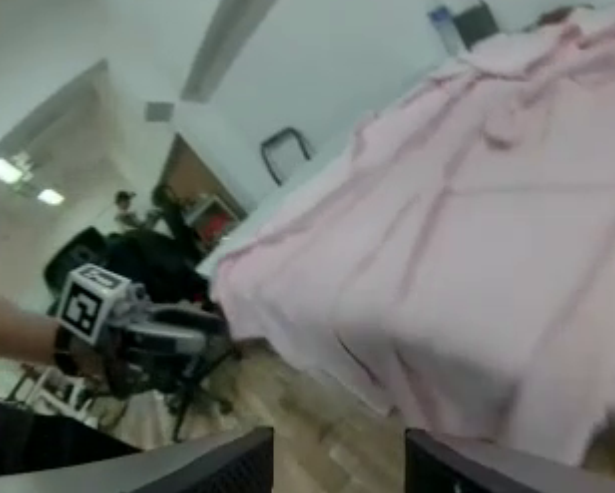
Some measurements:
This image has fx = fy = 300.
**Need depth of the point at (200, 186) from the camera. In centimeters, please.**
It's roughly 372.4cm from the lens.

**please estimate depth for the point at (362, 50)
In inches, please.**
Depth: 42.3in.

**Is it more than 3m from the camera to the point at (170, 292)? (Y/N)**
N.

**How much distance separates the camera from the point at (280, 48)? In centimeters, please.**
Depth: 133.0cm.

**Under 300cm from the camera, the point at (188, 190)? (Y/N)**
N.

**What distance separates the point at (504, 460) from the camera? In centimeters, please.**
Estimated at 5.7cm.

